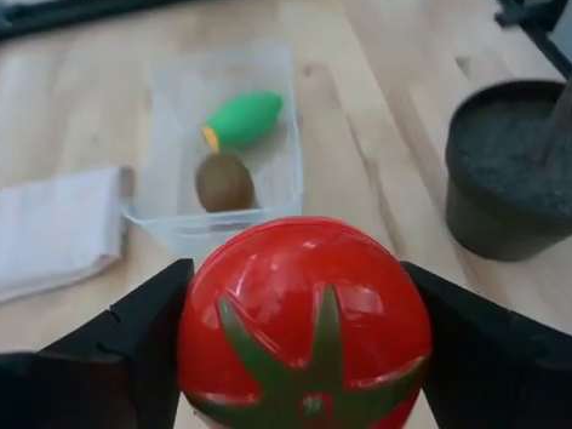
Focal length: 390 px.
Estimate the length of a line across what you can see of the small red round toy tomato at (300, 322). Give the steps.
Physical span ≈ 4.9 cm
Edge pixels: (181, 322), (428, 322)
Span in the image = 428 − 181 = 247 px
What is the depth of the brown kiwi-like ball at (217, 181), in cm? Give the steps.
Physical span ≈ 4.9 cm
Edge pixels: (195, 184), (250, 179)
Span in the image = √((250 − 195)² + (184 − 179)²) = 55 px
Depth = focal length × physical span / span in the image = 390 × 4.9 / 55 = 34.7 cm
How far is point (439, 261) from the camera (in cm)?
31.9
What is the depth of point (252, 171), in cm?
39.8
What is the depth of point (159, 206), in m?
0.390
